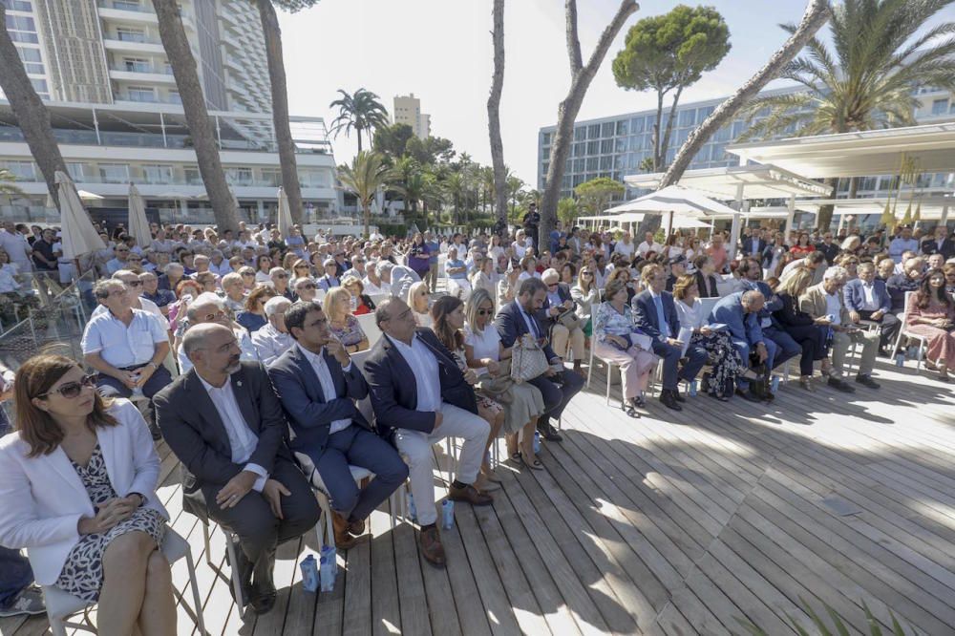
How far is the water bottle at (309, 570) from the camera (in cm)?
235.4
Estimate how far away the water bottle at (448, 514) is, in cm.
284.2
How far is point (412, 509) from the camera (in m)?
2.959
